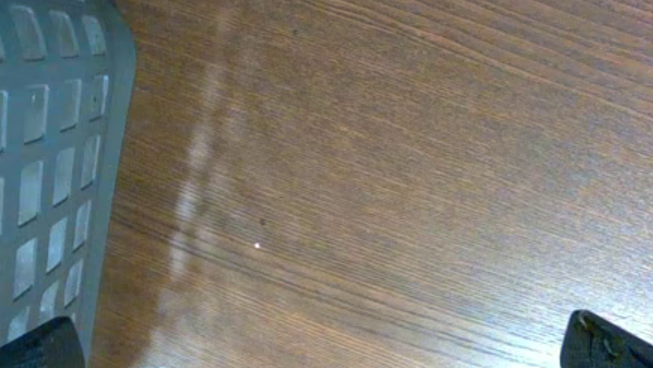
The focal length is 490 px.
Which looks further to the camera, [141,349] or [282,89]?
[141,349]

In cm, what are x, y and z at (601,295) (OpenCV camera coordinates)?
(14.9, 6.0, 26.5)

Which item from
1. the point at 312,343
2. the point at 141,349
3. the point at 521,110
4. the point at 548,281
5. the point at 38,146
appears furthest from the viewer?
the point at 141,349

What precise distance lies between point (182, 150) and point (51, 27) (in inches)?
4.24

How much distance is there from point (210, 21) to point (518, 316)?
0.777ft

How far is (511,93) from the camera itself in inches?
9.60

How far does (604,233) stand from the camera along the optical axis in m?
0.255

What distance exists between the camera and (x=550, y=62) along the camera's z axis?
0.775 feet

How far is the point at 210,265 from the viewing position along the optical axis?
1.002ft

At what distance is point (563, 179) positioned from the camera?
251 millimetres

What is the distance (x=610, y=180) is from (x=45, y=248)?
0.906 ft

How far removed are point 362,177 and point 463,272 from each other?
3.08 inches

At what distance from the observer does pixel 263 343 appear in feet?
1.034

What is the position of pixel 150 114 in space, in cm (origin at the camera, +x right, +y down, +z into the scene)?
(-10.3, -4.1, 28.4)

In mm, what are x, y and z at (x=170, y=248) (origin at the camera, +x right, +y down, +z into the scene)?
(-98, 40, 308)

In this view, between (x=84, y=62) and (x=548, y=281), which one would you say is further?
(x=548, y=281)

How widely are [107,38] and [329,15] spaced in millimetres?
112

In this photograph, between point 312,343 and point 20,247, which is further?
point 312,343

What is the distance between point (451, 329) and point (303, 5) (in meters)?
0.201

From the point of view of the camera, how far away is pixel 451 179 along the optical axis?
262 millimetres

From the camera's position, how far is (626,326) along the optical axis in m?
0.268

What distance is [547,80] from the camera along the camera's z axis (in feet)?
0.784

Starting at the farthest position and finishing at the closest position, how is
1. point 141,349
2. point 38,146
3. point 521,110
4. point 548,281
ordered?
point 141,349
point 548,281
point 521,110
point 38,146
